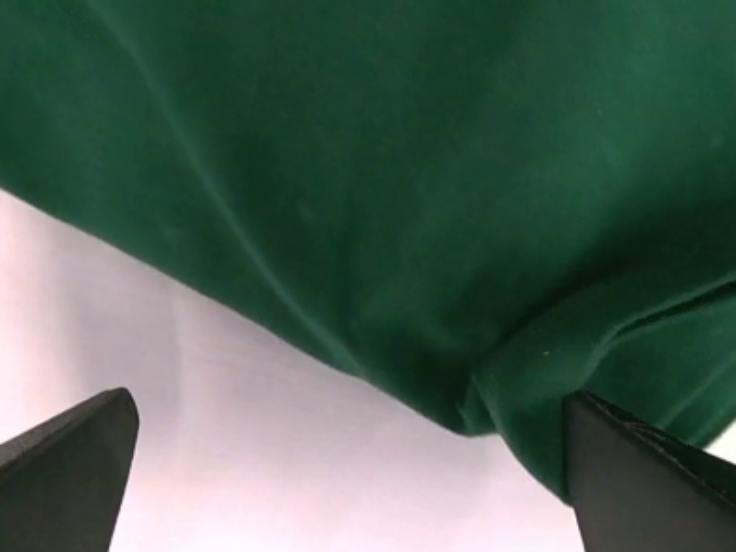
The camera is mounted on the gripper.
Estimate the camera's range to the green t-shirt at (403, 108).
135 mm.
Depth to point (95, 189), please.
153 mm.
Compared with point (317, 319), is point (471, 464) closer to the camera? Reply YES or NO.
NO.
